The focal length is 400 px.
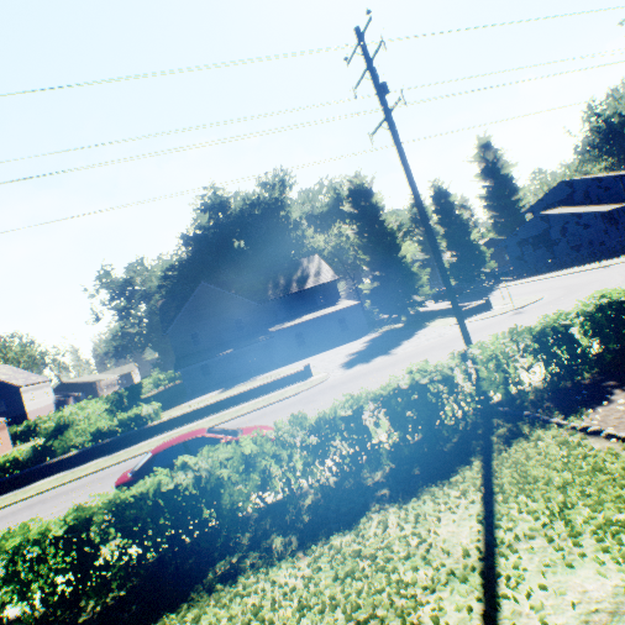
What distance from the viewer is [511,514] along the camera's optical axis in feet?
21.1

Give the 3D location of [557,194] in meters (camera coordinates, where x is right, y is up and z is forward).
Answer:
(32.94, 16.00, 53.64)

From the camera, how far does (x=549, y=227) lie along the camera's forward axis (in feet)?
152

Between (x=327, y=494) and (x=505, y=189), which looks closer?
(x=327, y=494)

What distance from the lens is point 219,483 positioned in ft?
30.0

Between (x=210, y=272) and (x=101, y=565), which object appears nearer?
(x=101, y=565)

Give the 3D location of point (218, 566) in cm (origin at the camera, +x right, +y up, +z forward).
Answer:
(-179, -476, 762)

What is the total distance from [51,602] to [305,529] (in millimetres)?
5281

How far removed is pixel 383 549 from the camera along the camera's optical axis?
261 inches

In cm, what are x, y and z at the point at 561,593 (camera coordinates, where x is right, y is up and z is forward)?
(287, -323, 483)

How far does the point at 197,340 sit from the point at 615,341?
127ft

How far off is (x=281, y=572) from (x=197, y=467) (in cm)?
258

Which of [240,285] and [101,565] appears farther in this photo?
[240,285]

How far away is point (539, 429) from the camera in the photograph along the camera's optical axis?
29.1 feet

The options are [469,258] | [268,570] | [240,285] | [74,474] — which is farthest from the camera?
[469,258]

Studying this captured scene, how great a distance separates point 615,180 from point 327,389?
50.1 metres

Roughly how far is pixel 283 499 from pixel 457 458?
390cm

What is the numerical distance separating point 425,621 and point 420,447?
16.7 ft

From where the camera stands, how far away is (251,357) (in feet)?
147

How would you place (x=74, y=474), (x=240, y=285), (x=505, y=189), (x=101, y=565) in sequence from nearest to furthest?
1. (x=101, y=565)
2. (x=74, y=474)
3. (x=240, y=285)
4. (x=505, y=189)

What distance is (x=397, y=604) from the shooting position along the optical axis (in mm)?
5382

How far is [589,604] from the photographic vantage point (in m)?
4.62

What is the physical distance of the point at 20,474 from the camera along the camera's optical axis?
2124cm
